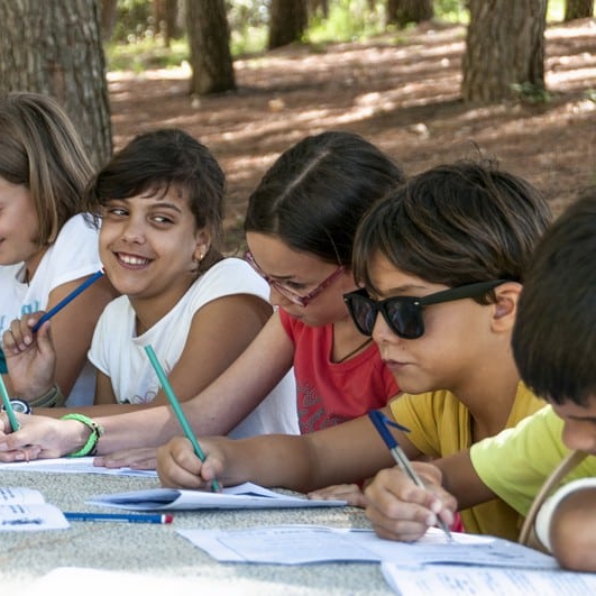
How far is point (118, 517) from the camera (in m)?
2.119
